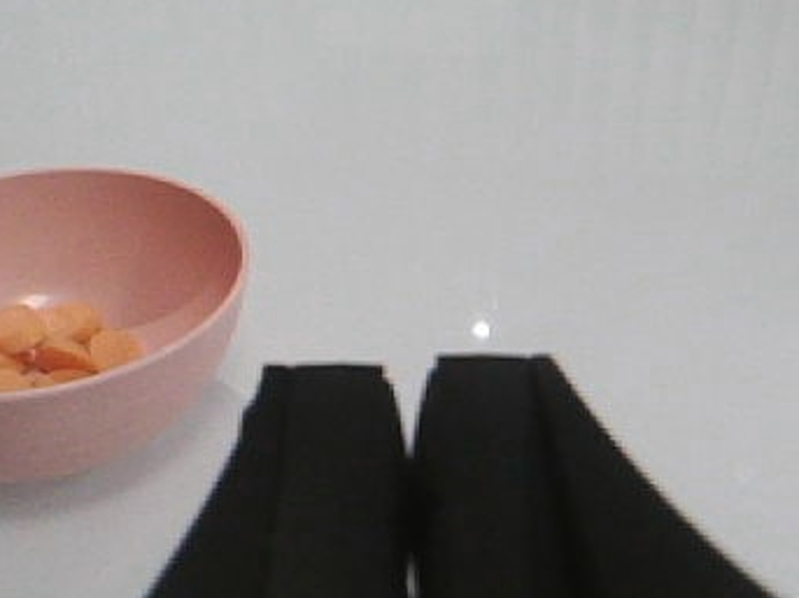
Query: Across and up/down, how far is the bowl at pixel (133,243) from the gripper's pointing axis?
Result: left by 9.7 centimetres; down by 11.5 centimetres
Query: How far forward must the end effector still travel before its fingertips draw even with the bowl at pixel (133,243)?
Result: 28.3 centimetres
